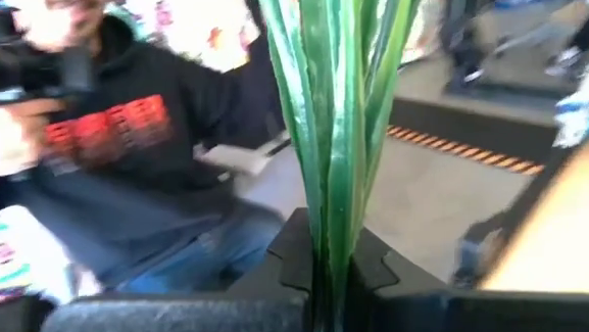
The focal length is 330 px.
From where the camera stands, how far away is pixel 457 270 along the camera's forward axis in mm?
414

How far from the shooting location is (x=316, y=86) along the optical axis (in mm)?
75

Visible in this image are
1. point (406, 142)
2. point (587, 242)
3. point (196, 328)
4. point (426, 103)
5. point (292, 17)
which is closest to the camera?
point (196, 328)

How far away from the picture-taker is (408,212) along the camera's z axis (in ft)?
1.750

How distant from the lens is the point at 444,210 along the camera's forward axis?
1.704 feet

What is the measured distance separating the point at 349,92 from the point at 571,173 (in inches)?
24.78

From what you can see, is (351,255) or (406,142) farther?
(406,142)

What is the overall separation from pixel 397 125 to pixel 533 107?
0.264m

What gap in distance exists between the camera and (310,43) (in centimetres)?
7.3

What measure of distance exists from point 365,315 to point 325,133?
0.129 ft

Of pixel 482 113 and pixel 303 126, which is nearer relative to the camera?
pixel 303 126

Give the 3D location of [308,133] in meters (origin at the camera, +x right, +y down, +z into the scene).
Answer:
(0.003, -0.008, 0.077)

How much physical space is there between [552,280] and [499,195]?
0.153 meters

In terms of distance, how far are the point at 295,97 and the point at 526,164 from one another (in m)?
0.626

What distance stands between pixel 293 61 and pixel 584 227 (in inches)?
21.51

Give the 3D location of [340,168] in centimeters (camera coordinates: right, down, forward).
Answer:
(1.0, 0.0, 7.6)

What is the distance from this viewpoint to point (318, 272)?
0.080 m

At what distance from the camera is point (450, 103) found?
0.777 meters

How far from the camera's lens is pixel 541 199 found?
1.654 feet

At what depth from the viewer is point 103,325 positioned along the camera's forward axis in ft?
0.111

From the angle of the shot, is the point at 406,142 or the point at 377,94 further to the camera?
the point at 406,142

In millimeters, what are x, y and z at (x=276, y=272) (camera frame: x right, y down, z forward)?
(-4, 20, 63)

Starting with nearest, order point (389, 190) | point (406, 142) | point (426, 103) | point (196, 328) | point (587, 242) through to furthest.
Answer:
point (196, 328), point (587, 242), point (389, 190), point (406, 142), point (426, 103)
